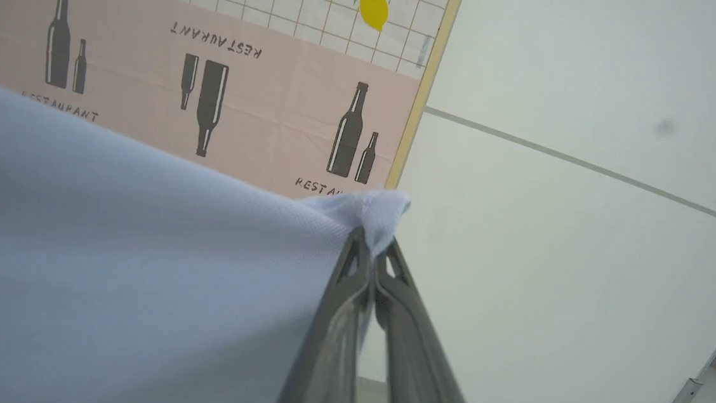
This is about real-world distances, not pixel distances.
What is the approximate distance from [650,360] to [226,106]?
136.3cm

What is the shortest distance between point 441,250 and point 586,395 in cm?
68.9

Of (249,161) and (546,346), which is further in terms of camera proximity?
(546,346)

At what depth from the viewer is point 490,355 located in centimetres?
88.7

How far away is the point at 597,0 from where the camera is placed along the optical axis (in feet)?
2.208

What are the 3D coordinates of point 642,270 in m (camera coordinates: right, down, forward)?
(0.786, 0.191, 0.834)

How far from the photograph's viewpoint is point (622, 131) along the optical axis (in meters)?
0.738

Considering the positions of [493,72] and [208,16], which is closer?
[208,16]

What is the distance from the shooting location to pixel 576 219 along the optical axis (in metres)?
0.794

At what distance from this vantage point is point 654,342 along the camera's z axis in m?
0.888

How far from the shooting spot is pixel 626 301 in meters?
0.853

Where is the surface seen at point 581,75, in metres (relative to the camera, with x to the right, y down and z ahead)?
(0.514, -0.290, 0.707)

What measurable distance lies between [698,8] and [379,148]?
31.13 inches

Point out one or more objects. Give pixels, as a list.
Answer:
- garment [113,265]

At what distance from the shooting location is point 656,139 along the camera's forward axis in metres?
0.747

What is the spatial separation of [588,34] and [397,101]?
483mm

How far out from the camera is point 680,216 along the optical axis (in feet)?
2.627

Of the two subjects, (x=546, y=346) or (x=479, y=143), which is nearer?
(x=479, y=143)
